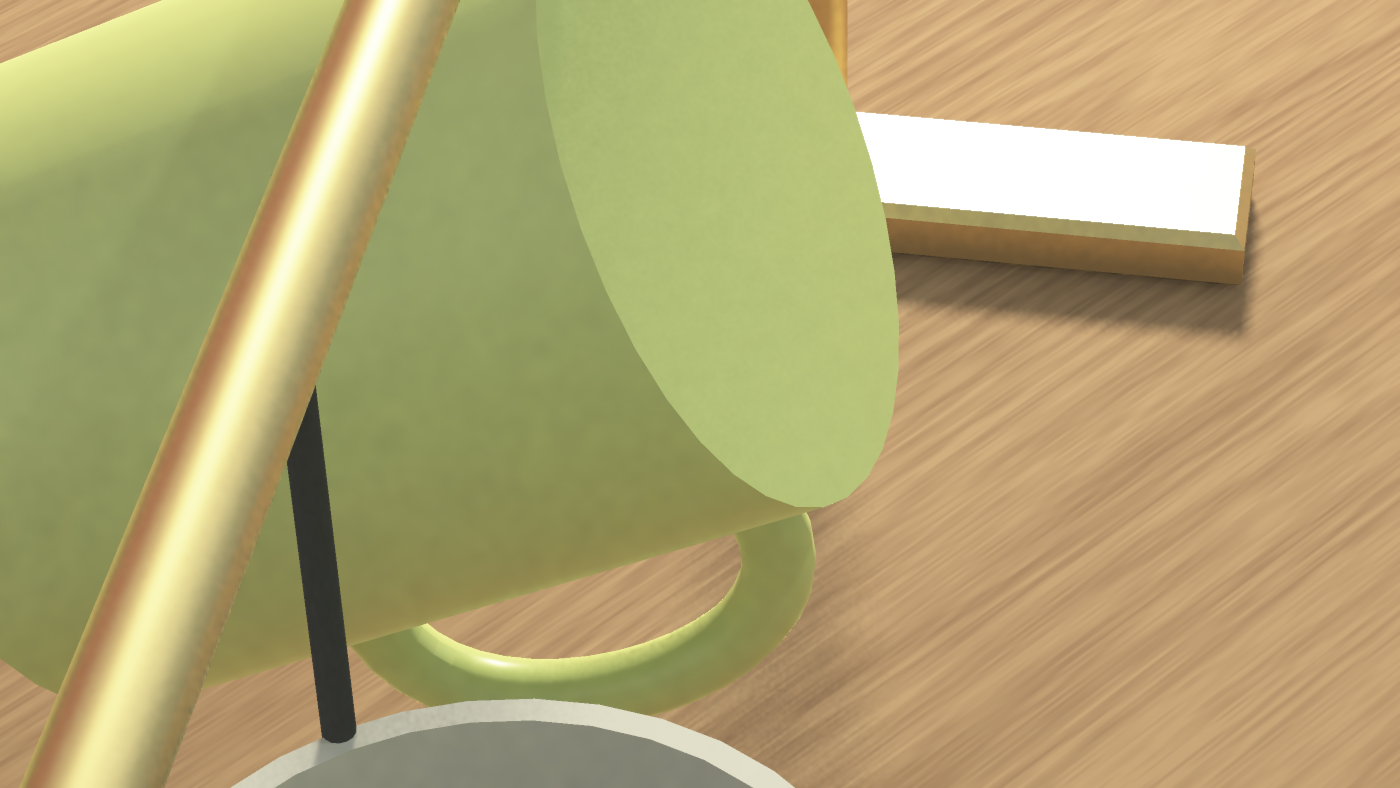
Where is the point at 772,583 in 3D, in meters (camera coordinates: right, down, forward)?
(0.010, 0.025, 0.519)

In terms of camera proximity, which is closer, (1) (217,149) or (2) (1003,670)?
(1) (217,149)

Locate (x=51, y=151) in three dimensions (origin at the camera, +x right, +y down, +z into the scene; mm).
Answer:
(-79, -30, 479)

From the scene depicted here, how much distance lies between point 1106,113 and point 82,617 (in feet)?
1.053

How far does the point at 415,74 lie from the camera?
37.7 centimetres

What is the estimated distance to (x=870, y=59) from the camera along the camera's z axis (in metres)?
0.773

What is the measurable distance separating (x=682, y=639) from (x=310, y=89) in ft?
0.577

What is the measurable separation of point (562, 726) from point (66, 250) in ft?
0.368

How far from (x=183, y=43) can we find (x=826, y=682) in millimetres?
208

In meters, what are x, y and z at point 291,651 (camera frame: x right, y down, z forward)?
(-0.052, 0.033, 0.500)

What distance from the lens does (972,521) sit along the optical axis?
0.674 m

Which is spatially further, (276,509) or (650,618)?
(650,618)

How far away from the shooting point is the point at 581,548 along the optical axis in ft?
1.554

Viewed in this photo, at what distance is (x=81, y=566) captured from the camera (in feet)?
1.584

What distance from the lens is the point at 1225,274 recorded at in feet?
2.346

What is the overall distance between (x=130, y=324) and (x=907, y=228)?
0.905ft

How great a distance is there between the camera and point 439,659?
1.785 feet

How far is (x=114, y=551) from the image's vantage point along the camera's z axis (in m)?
0.480

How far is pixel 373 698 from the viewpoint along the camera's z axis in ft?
2.119

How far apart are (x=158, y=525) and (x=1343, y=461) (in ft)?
1.278
